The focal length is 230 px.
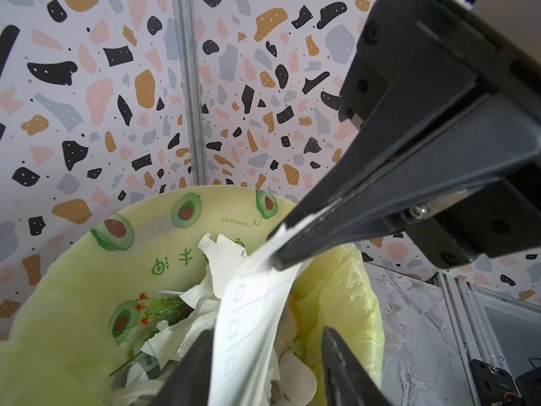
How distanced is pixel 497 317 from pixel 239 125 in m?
0.756

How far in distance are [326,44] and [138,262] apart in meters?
0.474

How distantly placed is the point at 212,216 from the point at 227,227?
0.079ft

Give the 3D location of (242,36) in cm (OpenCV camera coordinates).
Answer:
(-5.8, -32.4, 48.6)

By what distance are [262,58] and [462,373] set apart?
2.341 ft

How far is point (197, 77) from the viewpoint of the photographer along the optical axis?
0.550 meters

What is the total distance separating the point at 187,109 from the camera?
1.895 ft

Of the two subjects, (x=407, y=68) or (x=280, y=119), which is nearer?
(x=407, y=68)

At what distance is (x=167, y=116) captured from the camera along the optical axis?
53.9 cm

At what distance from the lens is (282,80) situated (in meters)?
0.503

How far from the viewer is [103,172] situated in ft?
1.411

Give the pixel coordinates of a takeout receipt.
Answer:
(252,316)

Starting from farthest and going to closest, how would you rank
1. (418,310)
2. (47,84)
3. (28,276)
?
(418,310) → (28,276) → (47,84)

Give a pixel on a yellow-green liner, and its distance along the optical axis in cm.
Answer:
[72, 281], 19.4 cm

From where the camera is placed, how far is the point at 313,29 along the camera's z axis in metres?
0.444

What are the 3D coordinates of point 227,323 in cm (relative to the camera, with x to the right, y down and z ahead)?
(-1.5, 4.0, 7.8)

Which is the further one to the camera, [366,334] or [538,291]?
[538,291]

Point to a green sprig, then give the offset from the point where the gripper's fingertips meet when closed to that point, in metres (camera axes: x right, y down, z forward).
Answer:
(160, 309), offset (-0.134, 0.068, 0.178)

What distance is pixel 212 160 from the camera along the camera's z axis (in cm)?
65.7

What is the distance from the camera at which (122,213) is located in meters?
0.234
